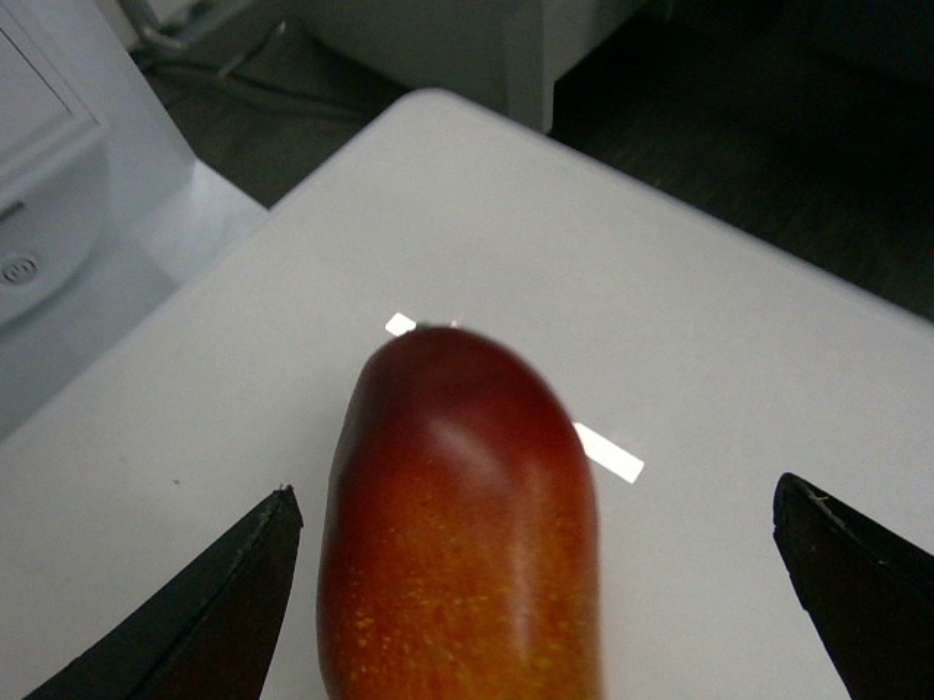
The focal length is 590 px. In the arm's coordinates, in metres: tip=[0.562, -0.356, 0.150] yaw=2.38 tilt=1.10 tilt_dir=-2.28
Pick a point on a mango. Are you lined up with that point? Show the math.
Mango: at (460, 527)
Where the gripper would land if lowered vertically: (536, 521)
Gap right in the image ≈ -0.014 m
Gap up in the image ≈ -0.001 m
Image right, in the arm's axes = (cos(yaw), sin(yaw)) = (cos(2.38), sin(2.38)) = (-0.724, 0.690)
Image up, in the arm's axes = (-sin(yaw), cos(yaw)) = (-0.690, -0.724)
Move = gap right × image right + gap up × image up = -0.014 × (-0.724, 0.690) + (-0.001) × (-0.690, -0.724) = (0.011, -0.009) m
Goal = tip + move = (0.562, -0.356) + (0.011, -0.009) = (0.573, -0.365) m
Distance to move = √(0.011² + (-0.009)²) = 0.014 m
Lined up (within 0.02 m)? 0.014 < 0.02, so yes
